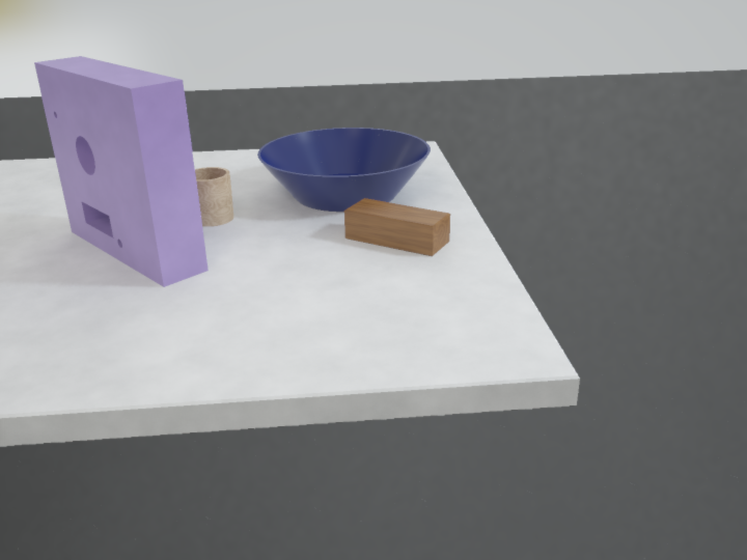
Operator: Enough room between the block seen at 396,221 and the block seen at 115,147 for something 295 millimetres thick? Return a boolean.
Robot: False
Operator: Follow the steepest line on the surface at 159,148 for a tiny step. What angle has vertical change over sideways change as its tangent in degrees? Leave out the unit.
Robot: 90
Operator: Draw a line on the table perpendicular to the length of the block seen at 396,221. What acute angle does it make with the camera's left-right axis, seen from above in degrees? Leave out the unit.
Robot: 60
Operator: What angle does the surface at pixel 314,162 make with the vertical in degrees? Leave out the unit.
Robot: 37
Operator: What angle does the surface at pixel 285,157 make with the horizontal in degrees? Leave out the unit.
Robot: 54
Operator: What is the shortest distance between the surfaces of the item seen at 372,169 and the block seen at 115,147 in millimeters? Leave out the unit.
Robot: 150
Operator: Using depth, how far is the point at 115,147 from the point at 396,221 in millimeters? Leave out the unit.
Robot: 298
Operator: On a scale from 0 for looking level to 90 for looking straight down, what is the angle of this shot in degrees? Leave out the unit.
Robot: 26
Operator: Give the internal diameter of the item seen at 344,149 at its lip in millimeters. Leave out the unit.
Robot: 219
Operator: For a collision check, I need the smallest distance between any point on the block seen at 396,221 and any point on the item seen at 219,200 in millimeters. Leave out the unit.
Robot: 157
